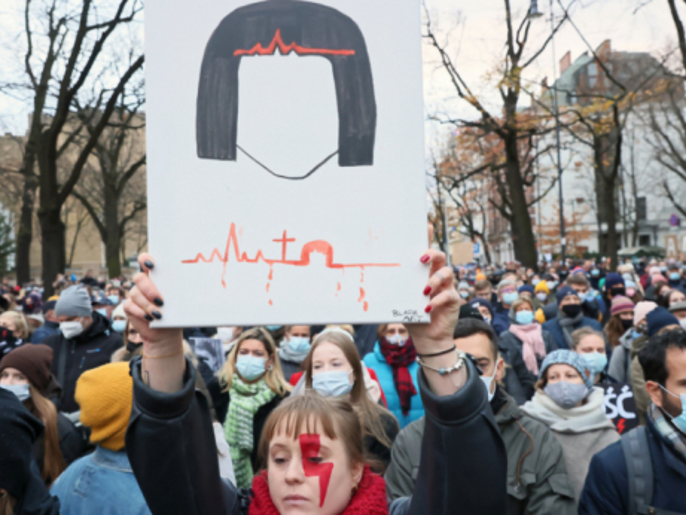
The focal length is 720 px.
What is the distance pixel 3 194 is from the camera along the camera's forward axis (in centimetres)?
1641

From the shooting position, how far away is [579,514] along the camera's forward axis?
10.8ft

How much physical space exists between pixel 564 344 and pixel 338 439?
277 inches

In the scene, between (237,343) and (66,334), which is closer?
(237,343)

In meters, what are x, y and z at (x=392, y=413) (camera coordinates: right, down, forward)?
(0.32, 1.03, 4.76)

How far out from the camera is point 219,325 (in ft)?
6.24

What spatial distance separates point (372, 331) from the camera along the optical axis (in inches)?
303

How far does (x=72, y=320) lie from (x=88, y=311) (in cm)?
17

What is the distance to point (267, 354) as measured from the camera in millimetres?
5391

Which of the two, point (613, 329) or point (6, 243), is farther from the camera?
point (6, 243)

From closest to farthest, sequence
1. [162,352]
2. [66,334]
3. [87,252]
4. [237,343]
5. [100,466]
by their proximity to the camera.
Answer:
[162,352], [100,466], [237,343], [66,334], [87,252]

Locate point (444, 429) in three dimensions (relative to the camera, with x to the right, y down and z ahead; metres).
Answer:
(0.26, 0.45, 1.87)

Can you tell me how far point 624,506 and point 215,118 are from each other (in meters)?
2.40

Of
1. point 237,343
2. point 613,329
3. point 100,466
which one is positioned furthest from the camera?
point 613,329

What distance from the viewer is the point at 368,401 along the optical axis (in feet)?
14.3

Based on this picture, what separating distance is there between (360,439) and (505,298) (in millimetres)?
9307

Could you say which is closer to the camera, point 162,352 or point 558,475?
point 162,352

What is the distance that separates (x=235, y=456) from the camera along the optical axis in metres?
4.80

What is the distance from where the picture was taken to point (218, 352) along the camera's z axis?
22.9 ft

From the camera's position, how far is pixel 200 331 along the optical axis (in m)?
8.55

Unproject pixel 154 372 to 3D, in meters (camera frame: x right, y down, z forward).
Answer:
(-0.52, 0.32, 1.94)

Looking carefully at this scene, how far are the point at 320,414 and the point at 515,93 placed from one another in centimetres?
2037

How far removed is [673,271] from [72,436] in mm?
12532
